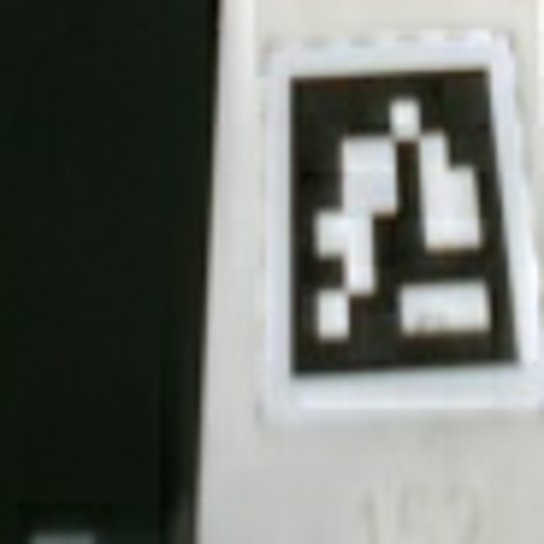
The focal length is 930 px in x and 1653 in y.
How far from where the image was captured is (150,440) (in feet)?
0.590

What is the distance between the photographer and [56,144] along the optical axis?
0.674 ft

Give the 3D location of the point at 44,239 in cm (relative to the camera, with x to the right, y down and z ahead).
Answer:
(-4.6, -0.4, 19.7)

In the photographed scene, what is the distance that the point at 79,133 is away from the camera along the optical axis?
0.206 m

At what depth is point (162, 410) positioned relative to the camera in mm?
182

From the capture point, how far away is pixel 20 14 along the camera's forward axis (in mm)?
220

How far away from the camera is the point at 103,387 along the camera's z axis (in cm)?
18.4

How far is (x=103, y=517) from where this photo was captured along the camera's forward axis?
0.575 feet

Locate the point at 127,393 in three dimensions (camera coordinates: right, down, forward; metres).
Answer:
(-0.027, 0.013, 0.184)

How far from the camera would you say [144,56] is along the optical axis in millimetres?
213

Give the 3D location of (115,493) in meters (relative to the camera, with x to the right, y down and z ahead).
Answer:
(-0.028, 0.022, 0.177)

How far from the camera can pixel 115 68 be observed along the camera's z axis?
212 mm
